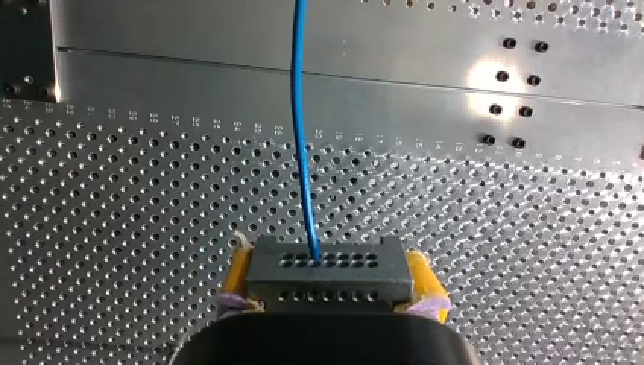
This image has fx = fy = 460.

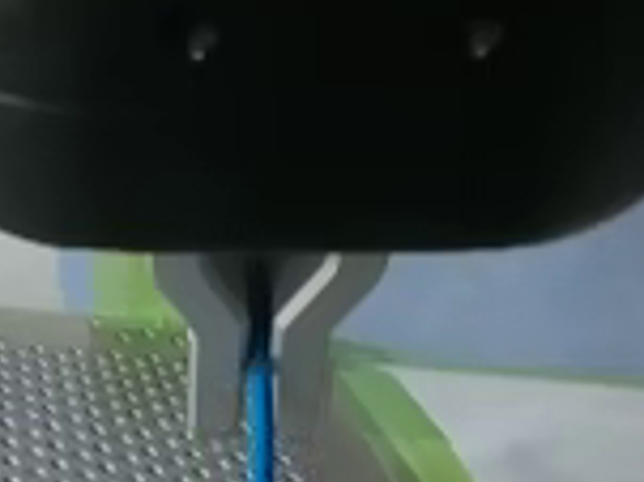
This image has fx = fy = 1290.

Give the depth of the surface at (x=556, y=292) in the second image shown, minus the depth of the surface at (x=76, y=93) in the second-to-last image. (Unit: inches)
20.3
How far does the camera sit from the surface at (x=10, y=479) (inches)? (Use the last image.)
19.6
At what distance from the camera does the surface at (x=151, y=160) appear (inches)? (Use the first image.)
17.9
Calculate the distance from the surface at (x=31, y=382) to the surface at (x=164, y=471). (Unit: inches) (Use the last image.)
4.2
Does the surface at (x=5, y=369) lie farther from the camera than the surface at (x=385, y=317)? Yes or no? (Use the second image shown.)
no
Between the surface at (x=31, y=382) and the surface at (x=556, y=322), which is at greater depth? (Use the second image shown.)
surface at (x=556, y=322)
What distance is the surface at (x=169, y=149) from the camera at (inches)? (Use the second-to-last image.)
17.8
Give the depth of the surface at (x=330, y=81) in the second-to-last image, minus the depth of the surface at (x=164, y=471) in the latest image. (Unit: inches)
-3.9
